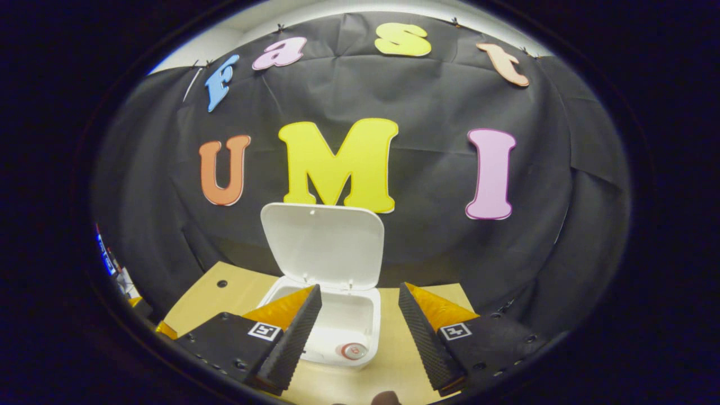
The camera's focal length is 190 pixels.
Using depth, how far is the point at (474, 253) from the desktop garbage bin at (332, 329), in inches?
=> 20.8 in
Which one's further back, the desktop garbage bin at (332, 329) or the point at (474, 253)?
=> the point at (474, 253)
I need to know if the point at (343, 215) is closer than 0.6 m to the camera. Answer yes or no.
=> yes
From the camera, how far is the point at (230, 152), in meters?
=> 0.491 m
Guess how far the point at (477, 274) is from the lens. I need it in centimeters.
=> 54.6 cm
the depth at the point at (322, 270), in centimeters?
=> 28.9 cm
